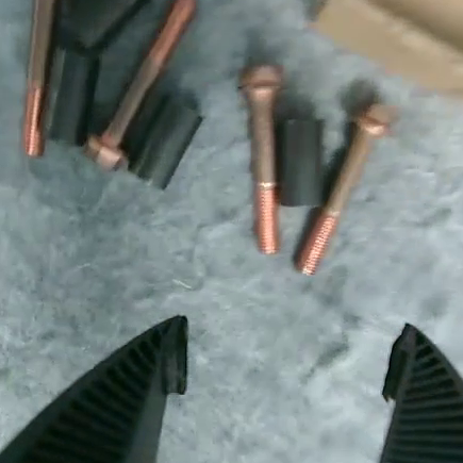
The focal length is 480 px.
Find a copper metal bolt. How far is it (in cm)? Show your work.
Pixel: (375, 121)
Endpoints: (298, 269), (382, 104)
Size in the image = √((382 − 298)² + (269 − 104)²) = 185 px
Real size ≈ 7.3 cm
Depth = focal length × real size ÷ size in the image = 480 × 7.3 ÷ 185 = 18.9 cm
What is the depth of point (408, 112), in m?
0.20
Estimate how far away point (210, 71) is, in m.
0.20
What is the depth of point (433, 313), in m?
0.21
